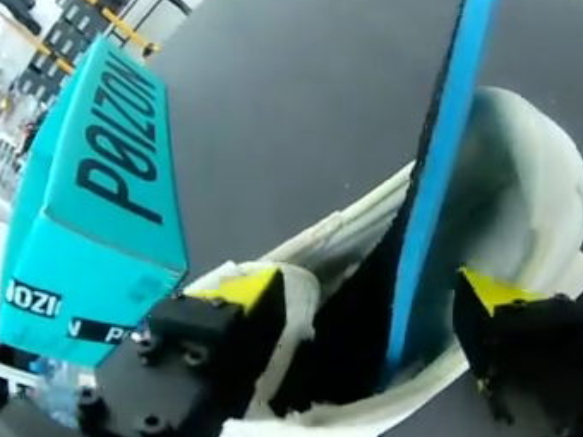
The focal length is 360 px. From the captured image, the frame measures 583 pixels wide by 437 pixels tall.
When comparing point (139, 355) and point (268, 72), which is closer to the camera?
point (139, 355)

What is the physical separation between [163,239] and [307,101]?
19.8 centimetres

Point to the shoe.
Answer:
(542,191)

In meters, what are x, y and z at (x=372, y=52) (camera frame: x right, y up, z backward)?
(0.071, 0.149, -0.295)

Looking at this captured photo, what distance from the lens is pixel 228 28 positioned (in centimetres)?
52.2

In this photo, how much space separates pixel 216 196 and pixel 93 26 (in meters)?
2.486

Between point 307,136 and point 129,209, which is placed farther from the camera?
point 129,209

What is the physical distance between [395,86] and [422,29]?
2.53 inches

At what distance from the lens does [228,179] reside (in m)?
0.361

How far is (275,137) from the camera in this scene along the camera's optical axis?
1.103 feet

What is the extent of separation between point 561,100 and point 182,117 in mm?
462

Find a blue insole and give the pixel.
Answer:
(446, 119)

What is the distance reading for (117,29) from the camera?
2407mm

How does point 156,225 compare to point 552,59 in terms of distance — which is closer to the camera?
point 552,59

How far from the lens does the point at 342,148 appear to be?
0.279 m

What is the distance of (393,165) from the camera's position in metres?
0.243

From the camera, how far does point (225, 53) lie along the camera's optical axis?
0.485 metres

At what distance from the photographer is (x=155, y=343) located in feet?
0.286

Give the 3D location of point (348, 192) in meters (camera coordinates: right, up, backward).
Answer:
(0.042, 0.019, -0.260)
